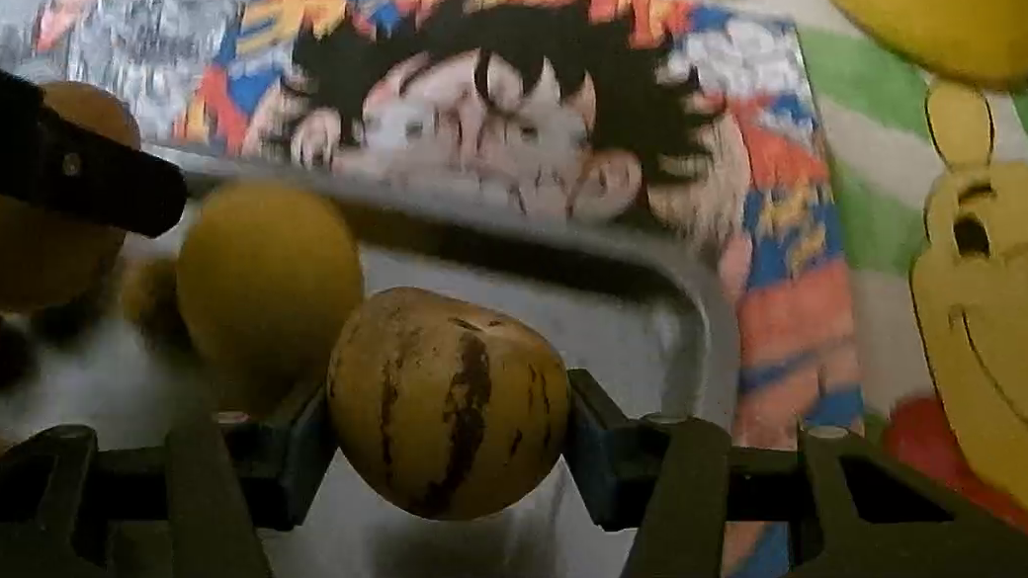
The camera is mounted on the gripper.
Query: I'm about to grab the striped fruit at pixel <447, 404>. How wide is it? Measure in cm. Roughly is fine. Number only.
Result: 4
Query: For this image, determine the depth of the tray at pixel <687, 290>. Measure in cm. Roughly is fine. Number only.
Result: 23
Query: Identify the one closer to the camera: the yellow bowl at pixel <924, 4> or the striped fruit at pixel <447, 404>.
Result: striped fruit
